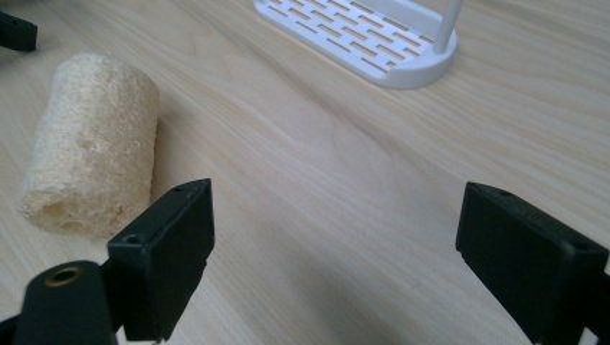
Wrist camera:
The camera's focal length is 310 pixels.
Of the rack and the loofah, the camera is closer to the loofah.
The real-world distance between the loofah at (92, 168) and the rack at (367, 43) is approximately 182 mm.
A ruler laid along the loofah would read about 88 mm.
